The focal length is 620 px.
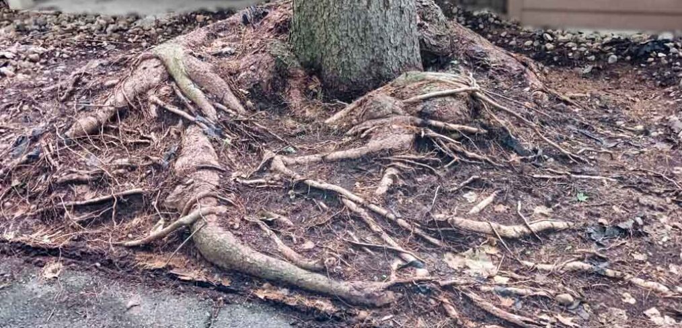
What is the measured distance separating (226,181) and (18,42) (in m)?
3.31

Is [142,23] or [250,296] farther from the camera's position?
[142,23]

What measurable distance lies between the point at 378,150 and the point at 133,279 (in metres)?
1.31

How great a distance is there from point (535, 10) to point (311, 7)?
2611 millimetres

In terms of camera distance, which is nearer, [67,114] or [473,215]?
[473,215]

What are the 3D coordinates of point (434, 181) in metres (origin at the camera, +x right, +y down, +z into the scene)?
(0.47, 0.09, 3.11)

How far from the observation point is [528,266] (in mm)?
2740

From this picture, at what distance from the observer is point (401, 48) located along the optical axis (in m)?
3.57

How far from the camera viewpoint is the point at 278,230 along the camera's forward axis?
286 cm

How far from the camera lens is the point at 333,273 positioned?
8.70ft

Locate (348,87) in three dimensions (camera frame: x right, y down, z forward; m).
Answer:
(0.04, -0.44, 3.60)

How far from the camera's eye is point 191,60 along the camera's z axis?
3.63m

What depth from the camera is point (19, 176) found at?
130 inches

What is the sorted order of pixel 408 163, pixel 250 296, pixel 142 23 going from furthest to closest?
pixel 142 23, pixel 408 163, pixel 250 296

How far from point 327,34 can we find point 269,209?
43.7 inches

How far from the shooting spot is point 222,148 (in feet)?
10.7

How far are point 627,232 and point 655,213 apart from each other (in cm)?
24

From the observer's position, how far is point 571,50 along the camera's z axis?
497cm

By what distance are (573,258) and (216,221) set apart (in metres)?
1.60

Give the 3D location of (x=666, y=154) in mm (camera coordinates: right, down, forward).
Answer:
(1816, -52, 3480)

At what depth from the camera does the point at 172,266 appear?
2801mm

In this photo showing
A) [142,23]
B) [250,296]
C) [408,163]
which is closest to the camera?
[250,296]
